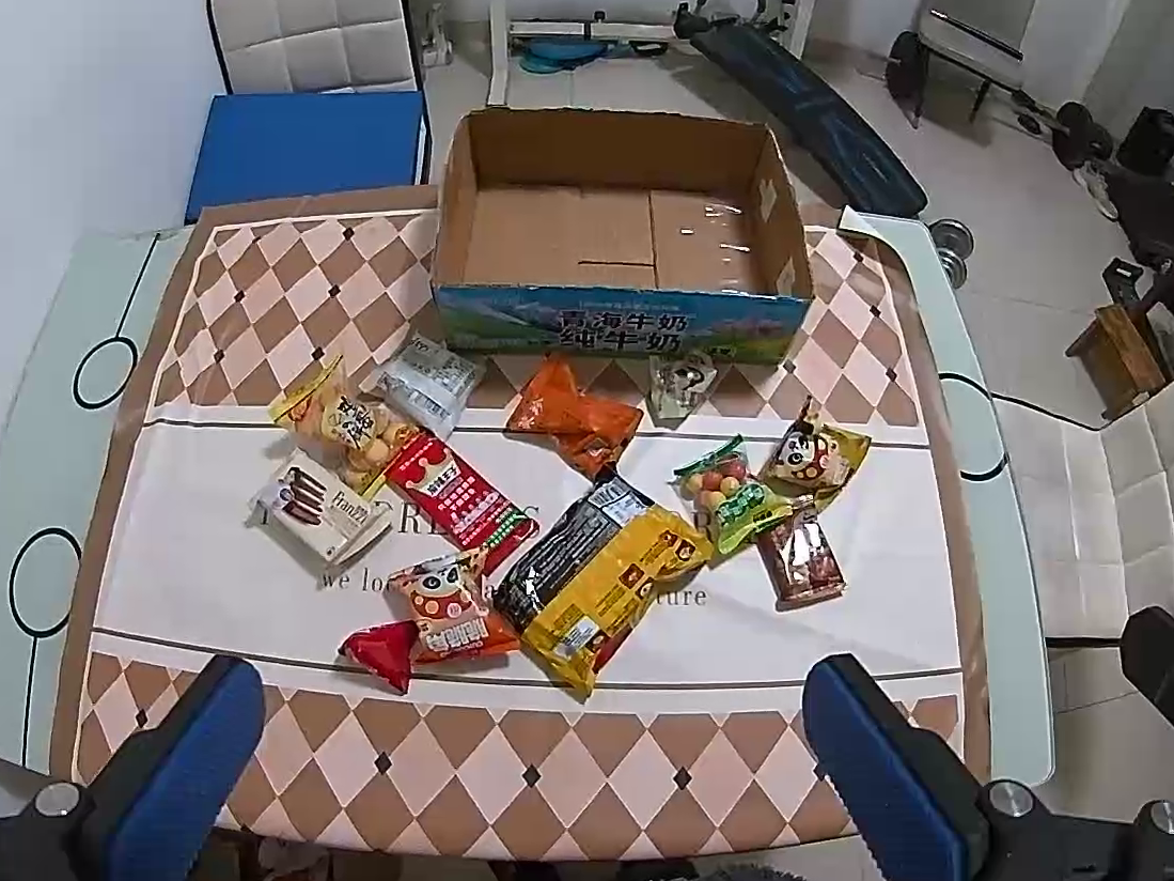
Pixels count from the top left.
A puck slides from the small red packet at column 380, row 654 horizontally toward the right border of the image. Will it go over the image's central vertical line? yes
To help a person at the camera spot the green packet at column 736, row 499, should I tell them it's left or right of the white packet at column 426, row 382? right
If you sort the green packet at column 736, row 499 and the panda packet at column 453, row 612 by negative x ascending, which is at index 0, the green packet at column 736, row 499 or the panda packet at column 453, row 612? the green packet
